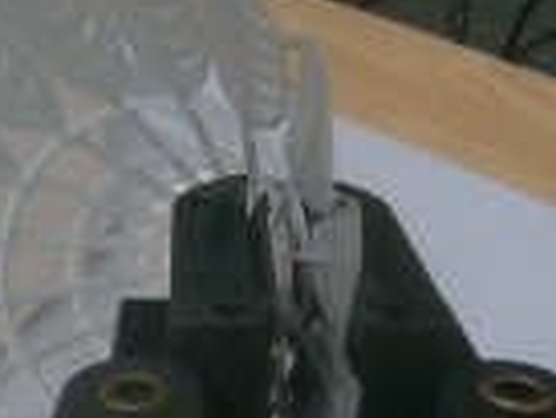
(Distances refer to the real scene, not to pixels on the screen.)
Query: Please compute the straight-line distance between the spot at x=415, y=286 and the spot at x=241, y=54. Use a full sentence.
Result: The direct distance between the spot at x=415, y=286 and the spot at x=241, y=54 works out to 2.5 in.
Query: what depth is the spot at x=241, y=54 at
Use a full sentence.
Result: The z-distance from the camera to the spot at x=241, y=54 is 5.4 in.
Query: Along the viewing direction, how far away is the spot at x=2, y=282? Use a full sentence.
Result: Looking through the camera, the spot at x=2, y=282 is about 6.3 in away.
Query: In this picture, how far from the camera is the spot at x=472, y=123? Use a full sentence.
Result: The range from the camera to the spot at x=472, y=123 is 17.6 in.
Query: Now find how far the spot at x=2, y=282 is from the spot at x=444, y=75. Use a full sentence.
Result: The estimated distance from the spot at x=2, y=282 to the spot at x=444, y=75 is 13.8 in.
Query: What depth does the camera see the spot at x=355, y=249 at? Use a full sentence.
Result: The depth at the spot at x=355, y=249 is 3.7 in.
